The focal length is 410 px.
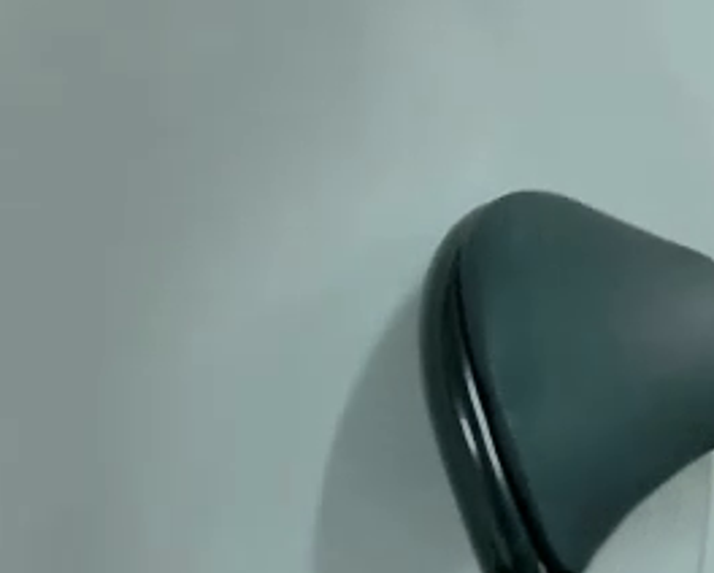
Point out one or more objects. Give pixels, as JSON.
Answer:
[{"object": "curved backrest", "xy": [634, 379]}]

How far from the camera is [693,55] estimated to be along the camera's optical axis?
0.434m

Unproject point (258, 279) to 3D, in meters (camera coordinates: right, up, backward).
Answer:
(-0.044, 0.004, -0.199)

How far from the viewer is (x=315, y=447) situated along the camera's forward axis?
192 millimetres

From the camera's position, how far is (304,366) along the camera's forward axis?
0.652 ft

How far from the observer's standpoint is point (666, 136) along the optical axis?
1.182ft

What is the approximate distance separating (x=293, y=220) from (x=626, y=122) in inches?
12.42

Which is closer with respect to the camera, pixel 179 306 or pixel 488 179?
pixel 179 306

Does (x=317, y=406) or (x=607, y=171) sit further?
(x=607, y=171)

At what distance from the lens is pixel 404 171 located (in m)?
0.235

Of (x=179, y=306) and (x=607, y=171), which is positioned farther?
(x=607, y=171)

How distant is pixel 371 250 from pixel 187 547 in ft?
0.532

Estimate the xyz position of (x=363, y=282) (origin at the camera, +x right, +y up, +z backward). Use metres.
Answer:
(0.003, 0.002, -0.215)

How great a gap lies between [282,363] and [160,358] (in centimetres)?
5.2

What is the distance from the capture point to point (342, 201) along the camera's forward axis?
8.64 inches

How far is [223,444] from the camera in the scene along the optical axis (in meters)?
0.180

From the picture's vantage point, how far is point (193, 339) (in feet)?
0.610

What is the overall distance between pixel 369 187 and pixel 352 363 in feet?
0.295
